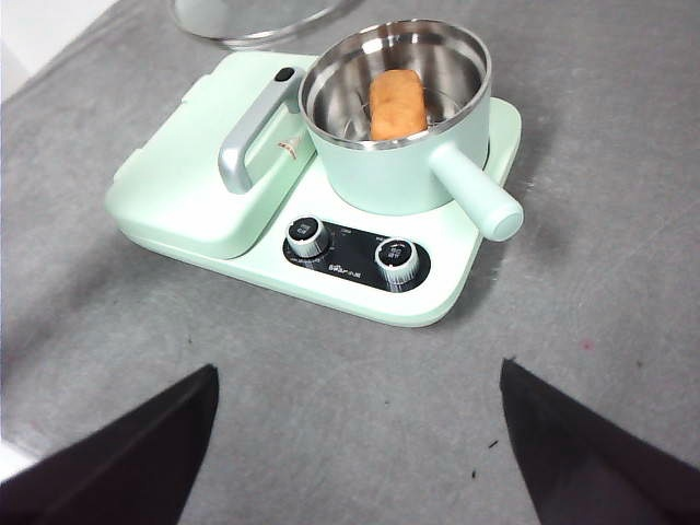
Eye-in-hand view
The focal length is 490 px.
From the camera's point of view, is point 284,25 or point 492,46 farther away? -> Point 284,25.
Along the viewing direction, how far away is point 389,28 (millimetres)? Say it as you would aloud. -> Four hundred seventeen millimetres.
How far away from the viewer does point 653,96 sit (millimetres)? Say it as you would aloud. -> Five hundred fourteen millimetres.
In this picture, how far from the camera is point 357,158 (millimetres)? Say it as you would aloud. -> Three hundred seventy-six millimetres.
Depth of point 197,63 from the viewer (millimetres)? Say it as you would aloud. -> Seven hundred forty-six millimetres.
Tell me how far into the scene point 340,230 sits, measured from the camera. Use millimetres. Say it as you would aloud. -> Four hundred thirty-one millimetres.
